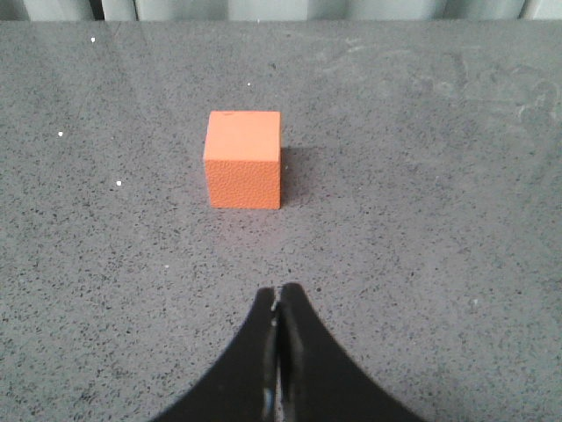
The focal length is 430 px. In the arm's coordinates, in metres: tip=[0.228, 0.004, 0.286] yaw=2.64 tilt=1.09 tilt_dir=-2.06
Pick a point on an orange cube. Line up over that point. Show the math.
Orange cube: at (242, 142)
Where the gripper would land: below the image
Offset right in the image ≈ -0.035 m
Offset up in the image ≈ 0.208 m
Image right, in the arm's axes = (cos(yaw), sin(yaw)) = (cos(2.64), sin(2.64)) = (-0.877, 0.481)
Image up, in the arm's axes = (-sin(yaw), cos(yaw)) = (-0.481, -0.877)
Move = offset right × image right + offset up × image up = -0.035 × (-0.877, 0.481) + 0.208 × (-0.481, -0.877) = (-0.069, -0.199) m
New position = tip + move = (0.228, 0.004) + (-0.069, -0.199) = (0.159, -0.195) m
Length of the move = √((-0.069)² + (-0.199)²) = 0.211 m
Already lined up (within 0.02 m)? 0.211 ≥ 0.02, so no
